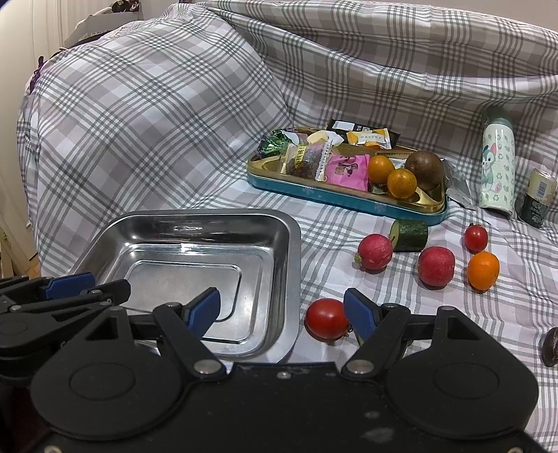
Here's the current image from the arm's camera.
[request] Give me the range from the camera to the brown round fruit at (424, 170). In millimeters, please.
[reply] 311
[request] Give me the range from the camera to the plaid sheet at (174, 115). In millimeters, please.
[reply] 346
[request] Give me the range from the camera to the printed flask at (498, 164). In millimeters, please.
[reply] 297
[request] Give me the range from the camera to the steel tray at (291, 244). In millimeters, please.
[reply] 243
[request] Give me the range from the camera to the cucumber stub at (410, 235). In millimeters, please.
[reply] 254
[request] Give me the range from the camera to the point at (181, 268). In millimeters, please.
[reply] 266
